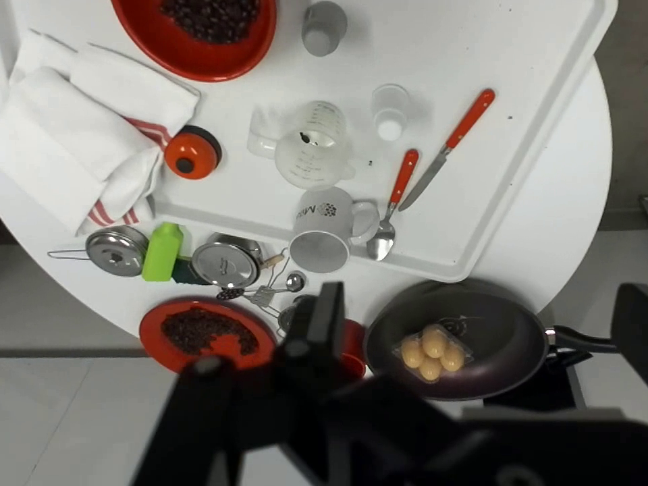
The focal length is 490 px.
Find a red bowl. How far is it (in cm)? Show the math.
Pixel: (258, 46)
Edges: (132, 41), (272, 41)
Size in pixels = 272 - 132 = 140 px
True size ~ 15.0 cm
Depth = focal length * true size / size in pixels = 490 * 15.0 / 140 = 52.5 cm
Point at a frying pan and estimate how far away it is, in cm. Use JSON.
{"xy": [503, 337], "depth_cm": 90.6}
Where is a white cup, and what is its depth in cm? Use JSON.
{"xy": [322, 232], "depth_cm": 65.1}
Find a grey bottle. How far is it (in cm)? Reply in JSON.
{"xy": [324, 29], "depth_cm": 49.5}
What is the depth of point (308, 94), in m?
0.60
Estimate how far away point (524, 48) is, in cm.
55.8
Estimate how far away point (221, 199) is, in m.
0.72
